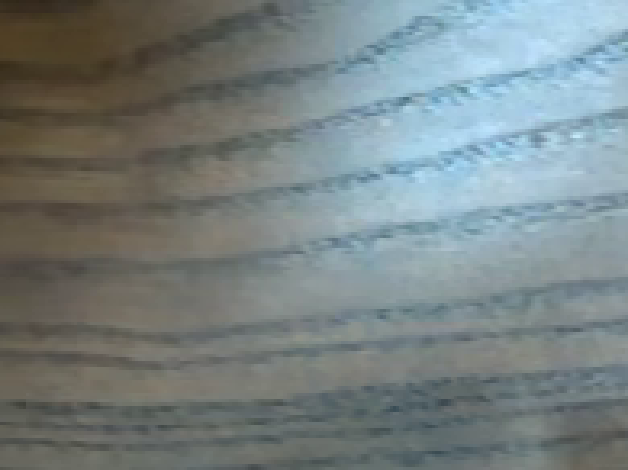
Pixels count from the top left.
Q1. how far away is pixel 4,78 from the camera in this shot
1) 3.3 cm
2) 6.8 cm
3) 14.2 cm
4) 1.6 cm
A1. 3

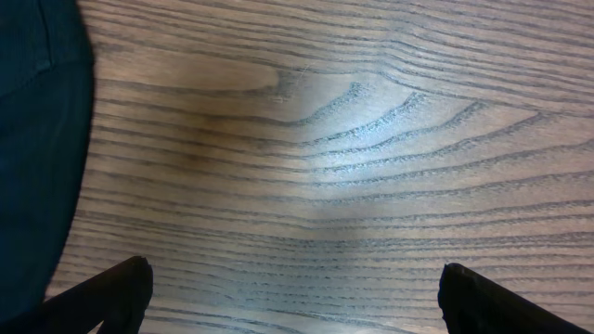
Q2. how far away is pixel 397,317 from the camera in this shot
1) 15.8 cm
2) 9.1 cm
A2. 1

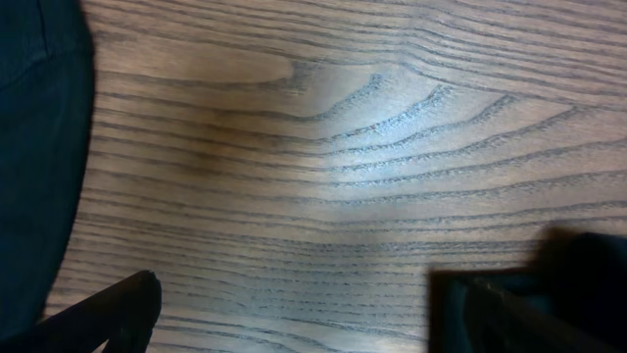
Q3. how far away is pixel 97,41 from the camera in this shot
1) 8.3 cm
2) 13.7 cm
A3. 2

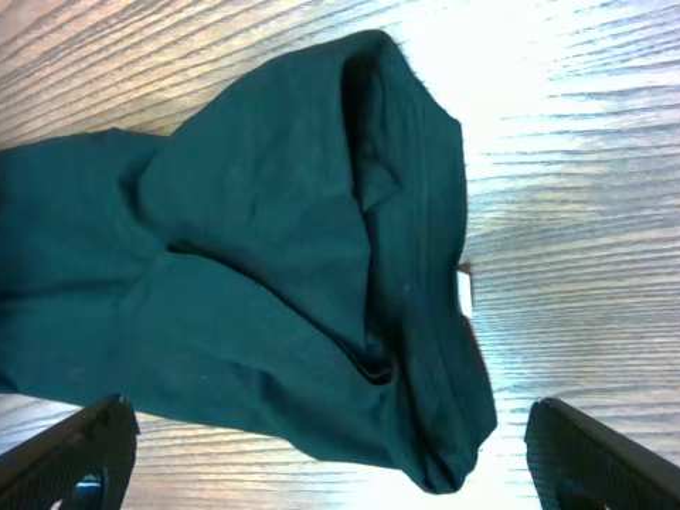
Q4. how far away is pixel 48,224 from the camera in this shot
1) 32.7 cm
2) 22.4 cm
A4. 1

